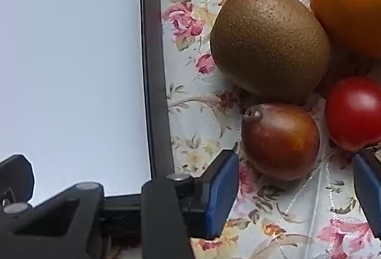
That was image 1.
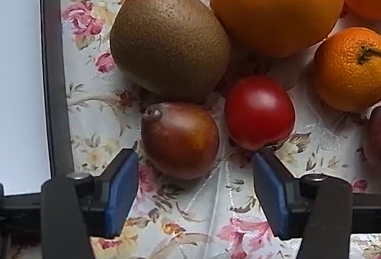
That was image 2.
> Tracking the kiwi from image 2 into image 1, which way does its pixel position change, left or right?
right
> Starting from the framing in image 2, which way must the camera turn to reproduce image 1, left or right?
left
